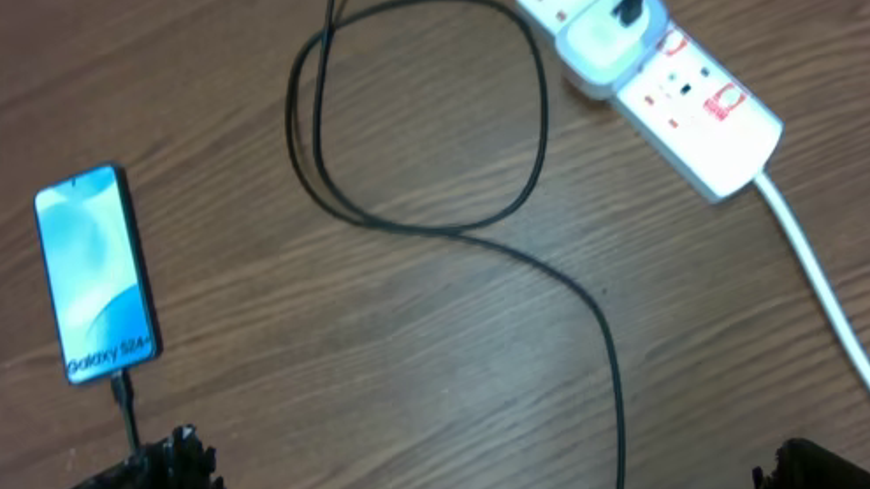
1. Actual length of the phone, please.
Approximately 156 mm.
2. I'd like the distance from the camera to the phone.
Approximately 440 mm.
